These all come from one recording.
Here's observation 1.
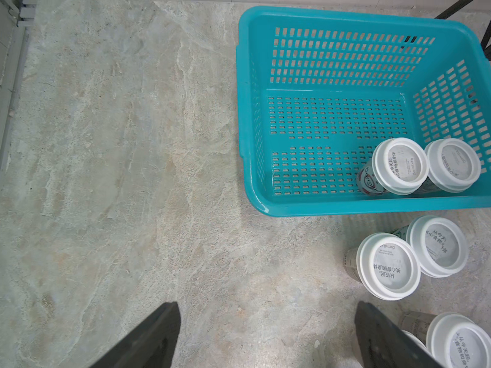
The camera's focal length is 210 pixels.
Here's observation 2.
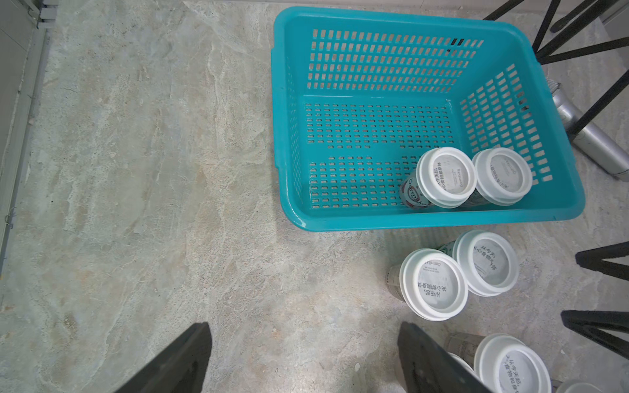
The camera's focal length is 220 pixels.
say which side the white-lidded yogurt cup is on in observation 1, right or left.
right
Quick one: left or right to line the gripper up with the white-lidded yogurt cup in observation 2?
right
